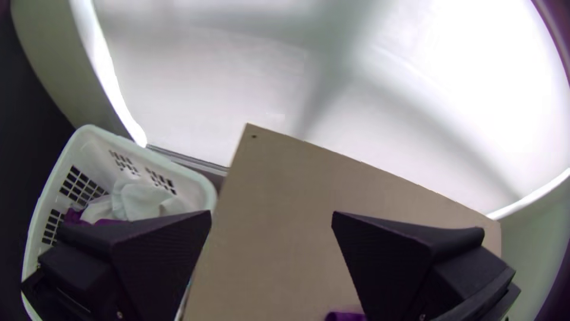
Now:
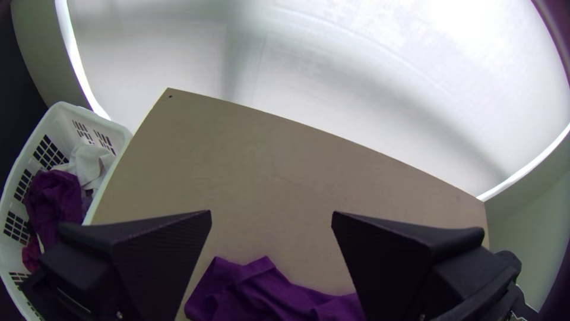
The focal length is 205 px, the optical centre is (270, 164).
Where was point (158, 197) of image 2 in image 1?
[269, 262]
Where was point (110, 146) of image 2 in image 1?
[170, 187]
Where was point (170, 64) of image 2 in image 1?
[241, 91]
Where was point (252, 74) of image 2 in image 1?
[338, 112]
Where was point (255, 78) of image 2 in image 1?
[340, 116]
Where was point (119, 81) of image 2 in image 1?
[163, 101]
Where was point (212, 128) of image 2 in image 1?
[309, 178]
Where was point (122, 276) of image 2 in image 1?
on the gripper
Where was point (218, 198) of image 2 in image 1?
[328, 254]
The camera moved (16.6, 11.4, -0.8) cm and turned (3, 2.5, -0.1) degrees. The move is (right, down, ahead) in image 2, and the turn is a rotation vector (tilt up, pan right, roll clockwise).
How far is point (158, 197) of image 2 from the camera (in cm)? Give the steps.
Match in image 1: (269, 262)
Lens distortion: too large to triangulate
Depth ~ 29.4 cm
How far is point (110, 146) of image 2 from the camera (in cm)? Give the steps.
Match in image 1: (170, 187)
Lens distortion: too large to triangulate
Depth ~ 39.1 cm
